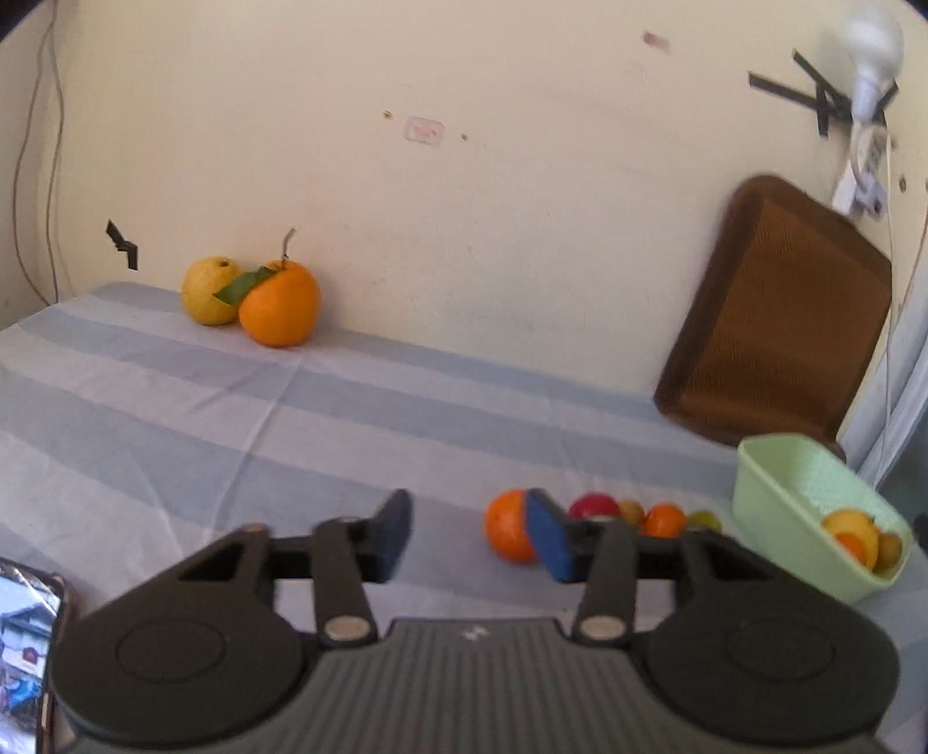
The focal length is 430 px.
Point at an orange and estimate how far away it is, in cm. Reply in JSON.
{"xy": [508, 531], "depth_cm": 20.7}
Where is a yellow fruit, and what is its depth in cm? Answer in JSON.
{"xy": [207, 290], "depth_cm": 33.8}
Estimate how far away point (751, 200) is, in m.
0.36
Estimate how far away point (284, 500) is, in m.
0.21
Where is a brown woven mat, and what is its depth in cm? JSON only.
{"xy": [778, 314], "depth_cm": 42.6}
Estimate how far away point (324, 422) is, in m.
0.28
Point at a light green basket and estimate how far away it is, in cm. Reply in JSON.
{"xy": [778, 493], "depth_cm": 23.9}
